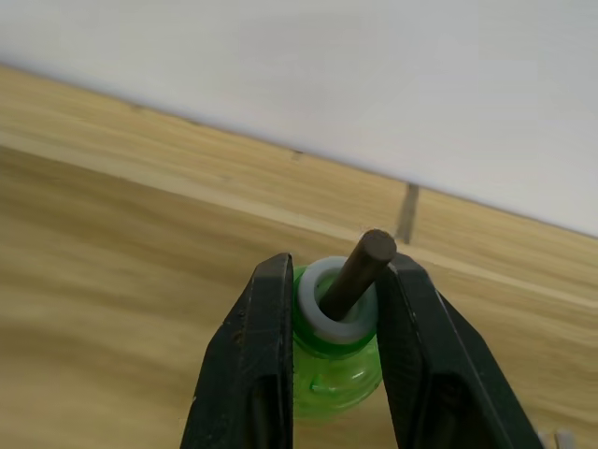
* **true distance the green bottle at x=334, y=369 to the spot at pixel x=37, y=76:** 8.6 inches
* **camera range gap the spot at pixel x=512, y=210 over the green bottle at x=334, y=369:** 5.2 inches
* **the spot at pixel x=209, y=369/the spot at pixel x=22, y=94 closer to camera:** The spot at pixel x=209, y=369
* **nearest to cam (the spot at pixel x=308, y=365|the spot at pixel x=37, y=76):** The spot at pixel x=308, y=365
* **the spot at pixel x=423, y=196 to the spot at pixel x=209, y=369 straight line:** 6.8 inches
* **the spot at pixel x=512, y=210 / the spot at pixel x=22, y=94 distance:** 11.1 inches
